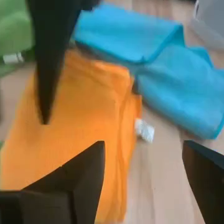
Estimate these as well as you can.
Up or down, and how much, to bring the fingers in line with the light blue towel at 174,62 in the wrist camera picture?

Up: 2.3 centimetres.

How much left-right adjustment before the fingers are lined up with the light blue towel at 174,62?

Right: 5.7 centimetres.

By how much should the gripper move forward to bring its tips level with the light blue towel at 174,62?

Approx. 18.8 centimetres.

